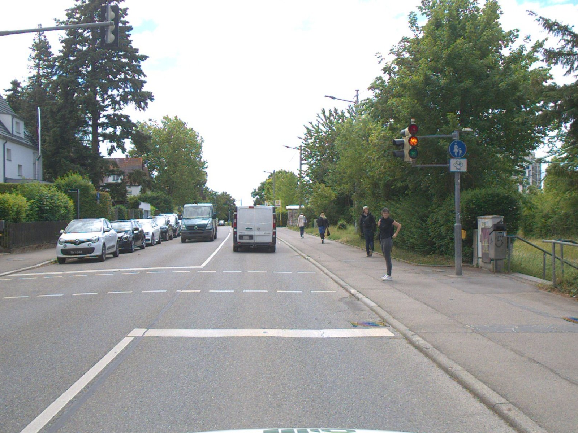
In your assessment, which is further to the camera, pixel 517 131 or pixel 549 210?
pixel 549 210

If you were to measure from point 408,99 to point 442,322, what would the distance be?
469 inches

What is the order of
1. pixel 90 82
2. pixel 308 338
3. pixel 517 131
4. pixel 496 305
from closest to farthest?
pixel 308 338, pixel 496 305, pixel 517 131, pixel 90 82

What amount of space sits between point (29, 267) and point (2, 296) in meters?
7.04

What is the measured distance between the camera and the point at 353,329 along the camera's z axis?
7904mm

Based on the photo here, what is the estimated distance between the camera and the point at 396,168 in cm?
2153

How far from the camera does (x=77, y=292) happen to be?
1229 cm

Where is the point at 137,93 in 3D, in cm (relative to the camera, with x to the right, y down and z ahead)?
(-1410, -1093, 5411)

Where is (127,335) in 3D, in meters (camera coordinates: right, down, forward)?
(-2.10, 1.47, 7.55)

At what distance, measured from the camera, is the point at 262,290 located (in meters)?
12.1

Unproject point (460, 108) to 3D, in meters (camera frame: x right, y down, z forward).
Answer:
(5.47, -3.29, 18.63)

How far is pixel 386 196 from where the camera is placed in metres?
26.8

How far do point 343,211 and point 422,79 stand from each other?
4232cm

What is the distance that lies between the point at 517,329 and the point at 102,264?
15502mm

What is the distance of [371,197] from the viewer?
95.0 feet

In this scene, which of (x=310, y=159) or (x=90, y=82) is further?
(x=310, y=159)

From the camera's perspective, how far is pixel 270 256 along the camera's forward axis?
22281mm

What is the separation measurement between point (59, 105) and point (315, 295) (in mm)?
49206

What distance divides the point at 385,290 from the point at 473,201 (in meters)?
6.03

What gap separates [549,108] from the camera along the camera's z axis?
12237mm

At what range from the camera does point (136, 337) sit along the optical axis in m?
7.47

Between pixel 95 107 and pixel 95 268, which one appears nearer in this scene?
pixel 95 268

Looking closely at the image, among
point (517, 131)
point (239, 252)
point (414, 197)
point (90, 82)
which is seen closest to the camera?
point (517, 131)
